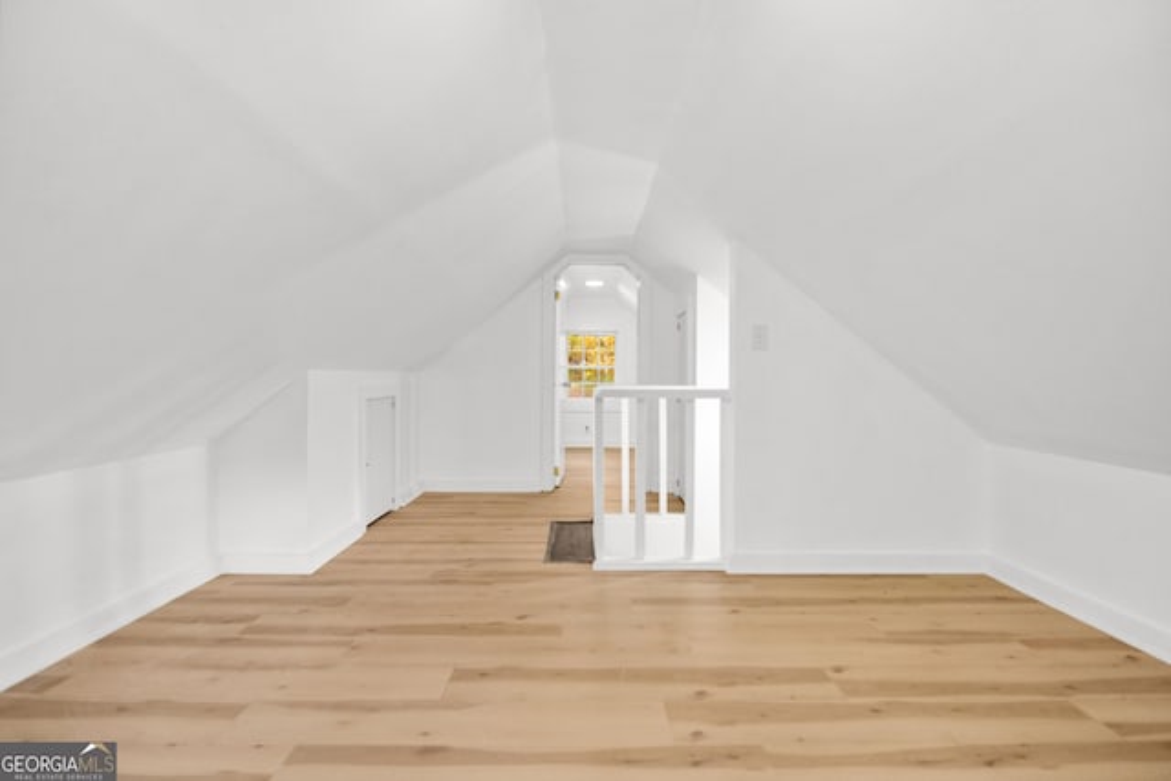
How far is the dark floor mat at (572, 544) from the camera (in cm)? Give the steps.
Edges: (546, 541), (593, 541)
True size ≈ 29.0 cm
Size in the image = 593 − 546 = 47 px
Focal length ≈ 610 px
Distance from the camera = focal length × true size / size in the image = 610 × 29.0 / 47 = 376.4 cm
